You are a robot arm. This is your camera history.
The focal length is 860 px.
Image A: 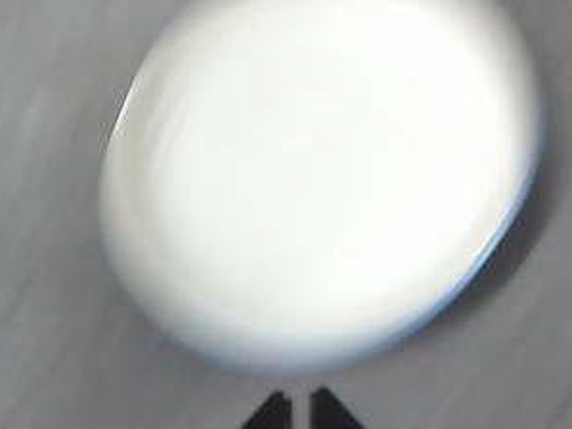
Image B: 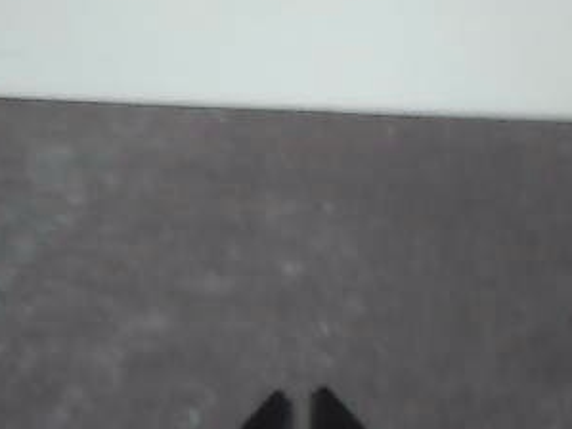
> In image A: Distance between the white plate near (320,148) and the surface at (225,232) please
about 67 millimetres
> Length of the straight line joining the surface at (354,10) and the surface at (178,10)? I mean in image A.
about 115 millimetres
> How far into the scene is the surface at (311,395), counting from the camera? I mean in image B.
about 386 millimetres
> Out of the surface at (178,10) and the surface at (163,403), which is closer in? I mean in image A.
the surface at (163,403)
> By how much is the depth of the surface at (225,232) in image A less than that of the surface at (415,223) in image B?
106 millimetres
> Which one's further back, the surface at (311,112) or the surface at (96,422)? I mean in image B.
the surface at (311,112)
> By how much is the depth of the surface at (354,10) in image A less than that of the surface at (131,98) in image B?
252 millimetres
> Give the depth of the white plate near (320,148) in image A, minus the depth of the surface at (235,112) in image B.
-277 millimetres
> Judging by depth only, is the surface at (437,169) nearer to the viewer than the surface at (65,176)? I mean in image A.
yep
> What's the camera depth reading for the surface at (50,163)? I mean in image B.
about 624 millimetres
